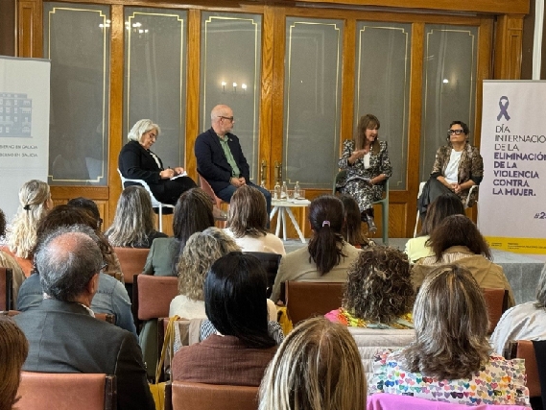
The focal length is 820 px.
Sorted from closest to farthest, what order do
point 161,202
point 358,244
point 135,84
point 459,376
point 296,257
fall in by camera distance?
point 459,376 < point 296,257 < point 358,244 < point 161,202 < point 135,84

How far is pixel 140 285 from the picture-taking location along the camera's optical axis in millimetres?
3515

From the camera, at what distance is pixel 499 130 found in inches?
309

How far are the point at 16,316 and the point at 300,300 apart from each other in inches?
59.8

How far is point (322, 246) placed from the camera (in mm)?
3832

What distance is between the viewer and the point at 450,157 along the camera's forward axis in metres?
7.70

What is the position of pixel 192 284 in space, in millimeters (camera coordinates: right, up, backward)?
(-304, -301, -3092)

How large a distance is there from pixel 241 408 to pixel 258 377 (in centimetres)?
15

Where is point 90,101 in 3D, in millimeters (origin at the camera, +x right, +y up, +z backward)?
(-1794, 1020, -8054)

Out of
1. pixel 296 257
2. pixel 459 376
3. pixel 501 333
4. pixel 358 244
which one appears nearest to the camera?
pixel 459 376

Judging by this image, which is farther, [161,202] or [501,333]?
[161,202]

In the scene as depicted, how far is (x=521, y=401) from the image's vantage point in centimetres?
217

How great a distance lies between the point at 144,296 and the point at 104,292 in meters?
0.39

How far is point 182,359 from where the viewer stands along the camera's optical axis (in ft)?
7.18

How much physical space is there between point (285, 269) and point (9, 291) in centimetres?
124

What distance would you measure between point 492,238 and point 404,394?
6045 millimetres

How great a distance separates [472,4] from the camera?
849 centimetres

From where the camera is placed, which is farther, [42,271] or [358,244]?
[358,244]

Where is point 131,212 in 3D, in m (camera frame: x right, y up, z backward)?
(-0.77, -0.04, -4.45)

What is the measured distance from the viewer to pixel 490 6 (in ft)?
28.0

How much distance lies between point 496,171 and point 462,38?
170 cm

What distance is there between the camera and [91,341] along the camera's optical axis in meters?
2.15

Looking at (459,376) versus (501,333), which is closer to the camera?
(459,376)
